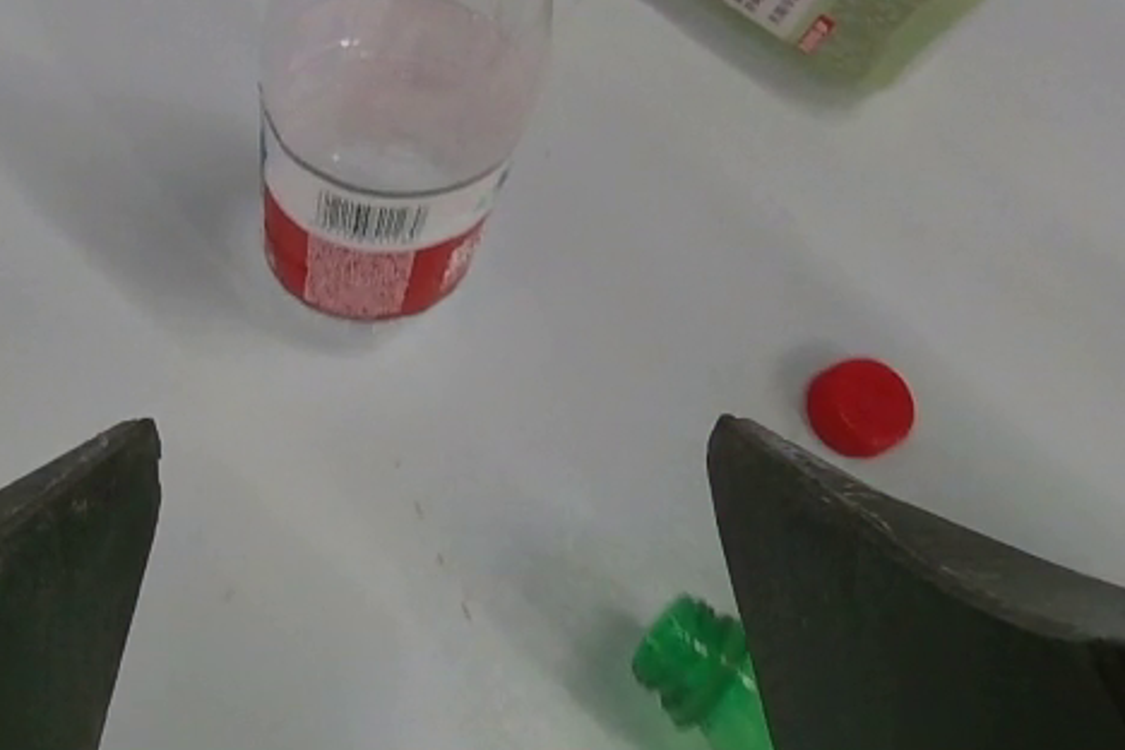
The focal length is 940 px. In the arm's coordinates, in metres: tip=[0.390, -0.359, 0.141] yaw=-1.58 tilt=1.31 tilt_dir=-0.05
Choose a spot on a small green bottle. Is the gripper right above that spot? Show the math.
Small green bottle: at (691, 659)
Going straight down, the gripper lands at: (368, 579)
Error right in the picture ~ 0.078 m
Error up in the picture ~ -0.024 m
Picture right, in the arm's axes = (cos(yaw), sin(yaw)) = (cos(-1.58), sin(-1.58)) = (-0.009, -1.000)
Picture up, in the arm's axes = (-sin(yaw), cos(yaw)) = (1.000, -0.009)
Move = error right * picture right + error up * picture up = 0.078 * (-0.009, -1.000) + (-0.024) * (1.000, -0.009) = (-0.025, -0.078) m
New position = tip + move = (0.390, -0.359) + (-0.025, -0.078) = (0.365, -0.437) m
Length of the move = sqrt((-0.025)**2 + (-0.078)**2) = 0.082 m
Lined up (within 0.02 m)? 0.082 >= 0.02, so no
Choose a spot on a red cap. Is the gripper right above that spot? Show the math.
Red cap: at (856, 402)
Going straight down, the gripper lands at: (368, 579)
Error right in the picture ~ 0.152 m
Error up in the picture ~ 0.055 m
Picture right, in the arm's axes = (cos(yaw), sin(yaw)) = (cos(-1.58), sin(-1.58)) = (-0.009, -1.000)
Picture up, in the arm's axes = (-sin(yaw), cos(yaw)) = (1.000, -0.009)
Move = error right * picture right + error up * picture up = 0.152 * (-0.009, -1.000) + 0.055 * (1.000, -0.009) = (0.054, -0.152) m
New position = tip + move = (0.390, -0.359) + (0.054, -0.152) = (0.444, -0.511) m
Length of the move = sqrt(0.054**2 + (-0.152)**2) = 0.161 m
Lined up (within 0.02 m)? 0.161 >= 0.02, so no
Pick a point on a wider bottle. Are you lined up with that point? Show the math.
Wider bottle: at (407, 13)
Going straight down, the gripper lands at: (368, 579)
Error right in the picture ~ -0.006 m (as if seen from straight overhead; perspective puts the point's pixel right of the landing spot)
Error up in the picture ~ 0.080 m
Picture right, in the arm's axes = (cos(yaw), sin(yaw)) = (cos(-1.58), sin(-1.58)) = (-0.009, -1.000)
Picture up, in the arm's axes = (-sin(yaw), cos(yaw)) = (1.000, -0.009)
Move = error right * picture right + error up * picture up = -0.006 * (-0.009, -1.000) + 0.080 * (1.000, -0.009) = (0.080, 0.005) m
New position = tip + move = (0.390, -0.359) + (0.080, 0.005) = (0.470, -0.354) m
Length of the move = sqrt(0.080**2 + 0.005**2) = 0.080 m
Lined up (within 0.02 m)? 0.080 >= 0.02, so no
